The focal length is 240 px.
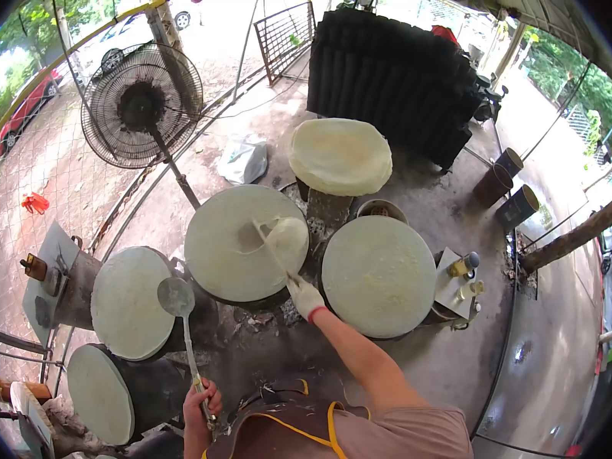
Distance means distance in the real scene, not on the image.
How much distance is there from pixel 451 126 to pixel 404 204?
851mm

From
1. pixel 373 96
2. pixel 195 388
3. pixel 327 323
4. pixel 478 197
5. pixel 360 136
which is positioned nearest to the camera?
pixel 195 388

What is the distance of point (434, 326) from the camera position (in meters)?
1.38

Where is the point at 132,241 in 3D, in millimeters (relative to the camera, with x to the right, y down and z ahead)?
(-1348, 85, 1469)

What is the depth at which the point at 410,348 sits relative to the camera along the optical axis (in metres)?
1.24

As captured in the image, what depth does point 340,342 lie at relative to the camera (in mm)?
436

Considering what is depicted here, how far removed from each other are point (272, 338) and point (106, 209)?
2001mm

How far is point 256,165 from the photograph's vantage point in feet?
5.80

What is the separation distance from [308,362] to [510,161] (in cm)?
289.6

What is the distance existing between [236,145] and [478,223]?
2.37 metres

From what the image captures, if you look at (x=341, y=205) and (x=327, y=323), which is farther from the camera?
(x=341, y=205)

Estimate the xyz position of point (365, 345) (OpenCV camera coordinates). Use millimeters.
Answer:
(115, 219, 399)

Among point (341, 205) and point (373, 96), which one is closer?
point (341, 205)

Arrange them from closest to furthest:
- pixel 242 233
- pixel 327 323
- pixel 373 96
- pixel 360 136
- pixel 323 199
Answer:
pixel 327 323
pixel 242 233
pixel 360 136
pixel 323 199
pixel 373 96

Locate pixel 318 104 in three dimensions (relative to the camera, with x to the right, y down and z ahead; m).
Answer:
(0.124, -1.145, 1.944)

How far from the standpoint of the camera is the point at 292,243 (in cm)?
70.5

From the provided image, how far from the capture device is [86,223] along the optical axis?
1.49 meters

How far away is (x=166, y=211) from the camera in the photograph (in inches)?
63.94

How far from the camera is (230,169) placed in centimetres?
169.7

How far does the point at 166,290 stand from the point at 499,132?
4390 millimetres

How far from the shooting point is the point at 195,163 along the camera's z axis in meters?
1.86

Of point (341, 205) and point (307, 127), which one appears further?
point (341, 205)

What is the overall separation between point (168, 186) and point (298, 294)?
175.3cm
